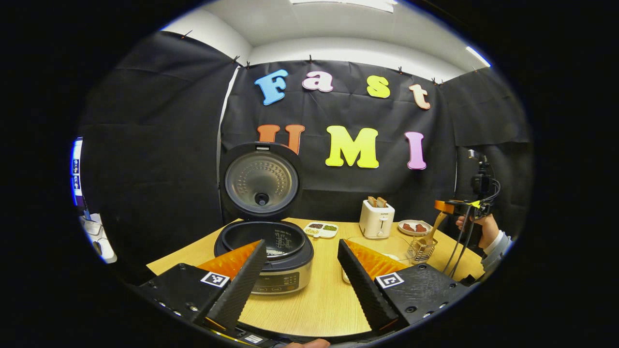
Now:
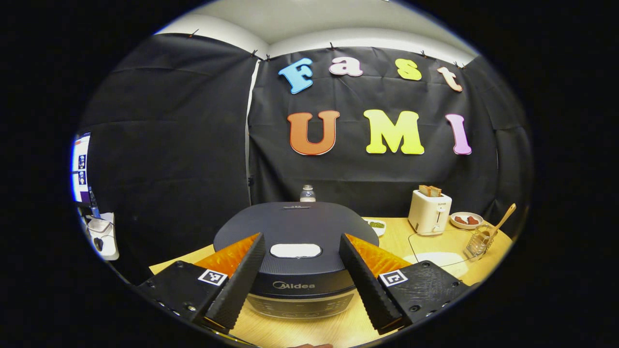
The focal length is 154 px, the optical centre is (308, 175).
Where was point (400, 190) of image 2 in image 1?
[353, 199]
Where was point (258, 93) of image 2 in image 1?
[233, 101]
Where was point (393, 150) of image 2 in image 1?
[350, 163]
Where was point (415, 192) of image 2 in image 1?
[364, 202]
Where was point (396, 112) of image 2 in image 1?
[357, 129]
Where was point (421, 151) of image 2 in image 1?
[376, 165]
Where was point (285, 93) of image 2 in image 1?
[257, 103]
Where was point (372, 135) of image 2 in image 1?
[332, 149]
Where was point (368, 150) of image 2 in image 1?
[327, 162]
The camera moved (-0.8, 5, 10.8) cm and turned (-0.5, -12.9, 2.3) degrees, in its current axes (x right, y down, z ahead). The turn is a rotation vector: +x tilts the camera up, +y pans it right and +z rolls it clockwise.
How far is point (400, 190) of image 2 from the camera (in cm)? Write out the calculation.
Same point in image 1: (353, 199)
Lens distortion: too large to triangulate
Depth ≈ 70.7 cm
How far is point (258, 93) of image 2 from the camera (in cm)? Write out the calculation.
Same point in image 1: (233, 101)
Lens distortion: too large to triangulate
Depth ≈ 91.4 cm
